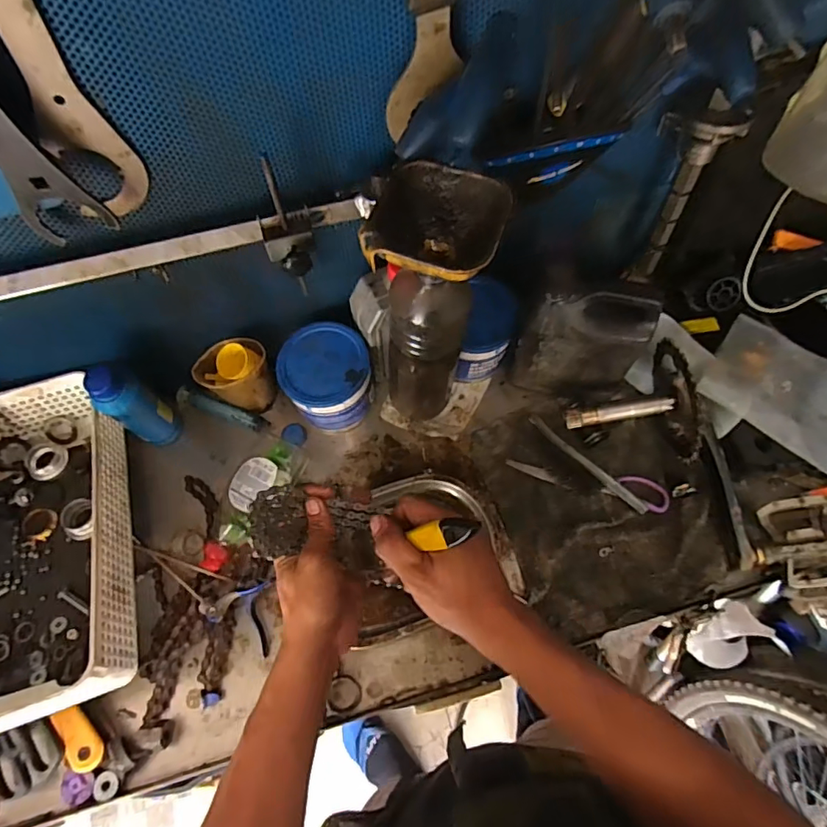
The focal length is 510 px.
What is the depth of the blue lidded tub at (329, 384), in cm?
59.9
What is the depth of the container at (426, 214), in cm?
38.8
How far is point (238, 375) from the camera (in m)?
0.59
